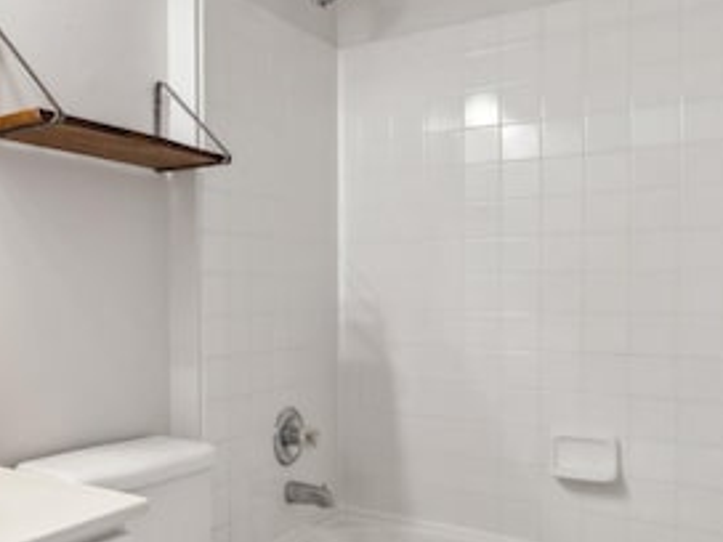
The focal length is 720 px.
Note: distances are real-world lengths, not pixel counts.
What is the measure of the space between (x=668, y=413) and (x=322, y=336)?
991mm

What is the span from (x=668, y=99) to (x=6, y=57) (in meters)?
1.74

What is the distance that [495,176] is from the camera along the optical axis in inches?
94.7

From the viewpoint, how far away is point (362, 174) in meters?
2.57

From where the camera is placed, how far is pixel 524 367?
235 centimetres

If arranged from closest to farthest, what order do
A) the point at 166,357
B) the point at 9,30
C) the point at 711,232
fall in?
the point at 9,30, the point at 166,357, the point at 711,232

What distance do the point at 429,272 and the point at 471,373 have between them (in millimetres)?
349

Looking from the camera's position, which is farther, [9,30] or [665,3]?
[665,3]

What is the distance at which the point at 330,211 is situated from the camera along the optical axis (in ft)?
8.30

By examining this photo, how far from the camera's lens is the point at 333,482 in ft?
8.23

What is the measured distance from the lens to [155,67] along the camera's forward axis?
71.9 inches

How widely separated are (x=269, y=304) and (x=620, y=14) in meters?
1.27

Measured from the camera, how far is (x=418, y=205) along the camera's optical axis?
249cm

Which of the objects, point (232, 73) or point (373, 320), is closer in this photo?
point (232, 73)

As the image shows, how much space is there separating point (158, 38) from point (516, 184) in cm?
117

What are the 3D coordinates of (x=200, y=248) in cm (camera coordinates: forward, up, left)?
(183, 6, 42)

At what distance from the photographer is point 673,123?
2.22 m

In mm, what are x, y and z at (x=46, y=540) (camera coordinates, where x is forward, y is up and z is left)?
(815, -335, 388)

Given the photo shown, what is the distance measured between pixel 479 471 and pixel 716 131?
1.15 meters

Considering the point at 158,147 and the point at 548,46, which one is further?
the point at 548,46

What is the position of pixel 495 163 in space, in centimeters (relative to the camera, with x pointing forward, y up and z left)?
(241, 33, -38)

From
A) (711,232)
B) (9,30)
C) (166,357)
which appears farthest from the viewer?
(711,232)

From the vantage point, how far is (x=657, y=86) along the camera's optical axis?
7.37 ft
